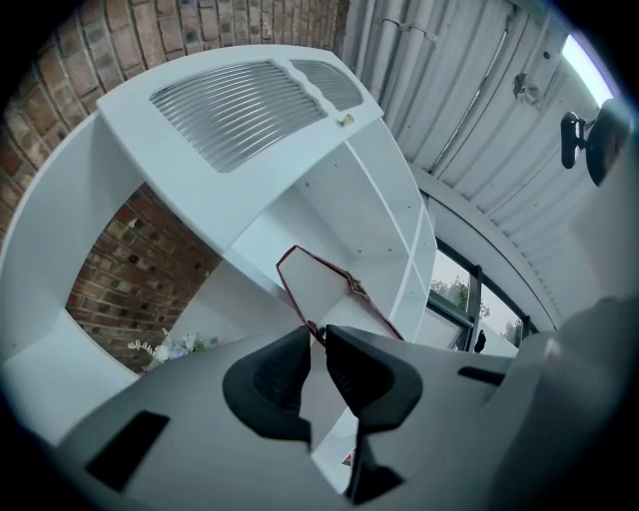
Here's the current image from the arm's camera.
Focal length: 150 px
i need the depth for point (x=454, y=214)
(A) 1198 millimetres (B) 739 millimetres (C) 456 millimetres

(A)

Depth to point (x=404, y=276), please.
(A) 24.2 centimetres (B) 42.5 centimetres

(B)

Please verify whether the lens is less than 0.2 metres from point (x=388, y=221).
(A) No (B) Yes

(A)

